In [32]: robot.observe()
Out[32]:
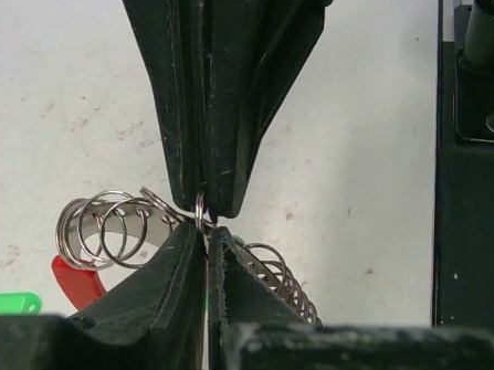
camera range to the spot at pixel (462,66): 41.4 centimetres
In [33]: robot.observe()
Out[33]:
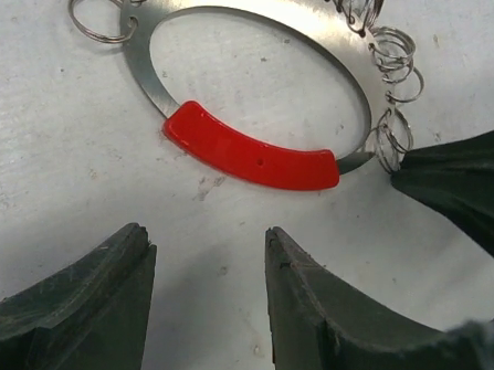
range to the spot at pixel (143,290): 12.9 centimetres
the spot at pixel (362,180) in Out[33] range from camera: 22.5 centimetres
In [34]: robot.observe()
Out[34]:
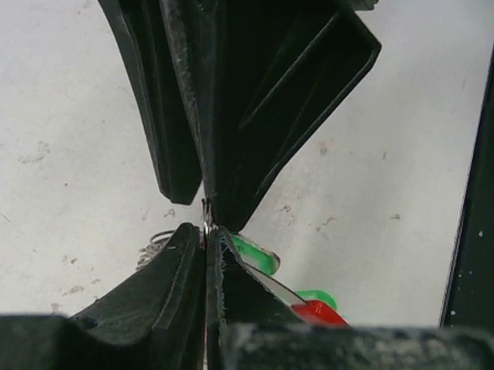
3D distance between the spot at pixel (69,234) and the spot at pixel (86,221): 1.5 centimetres
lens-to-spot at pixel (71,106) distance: 38.6 centimetres
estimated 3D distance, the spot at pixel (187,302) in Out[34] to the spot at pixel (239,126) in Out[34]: 7.6 centimetres
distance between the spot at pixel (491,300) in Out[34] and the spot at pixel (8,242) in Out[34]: 30.8 centimetres
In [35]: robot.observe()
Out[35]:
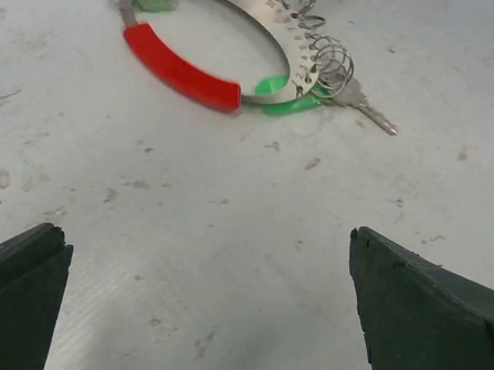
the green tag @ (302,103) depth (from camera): 28.8 centimetres
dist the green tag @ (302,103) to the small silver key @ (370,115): 4.3 centimetres
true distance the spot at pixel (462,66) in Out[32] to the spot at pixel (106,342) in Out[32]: 43.7 centimetres
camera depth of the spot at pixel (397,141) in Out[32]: 38.7 centimetres
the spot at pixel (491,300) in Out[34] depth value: 28.4 centimetres
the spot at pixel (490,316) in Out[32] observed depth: 28.3 centimetres
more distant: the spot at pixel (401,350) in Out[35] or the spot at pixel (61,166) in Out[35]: the spot at pixel (61,166) in Out[35]
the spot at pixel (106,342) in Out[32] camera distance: 4.0 centimetres
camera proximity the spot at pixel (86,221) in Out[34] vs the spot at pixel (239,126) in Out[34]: the spot at pixel (239,126) in Out[34]
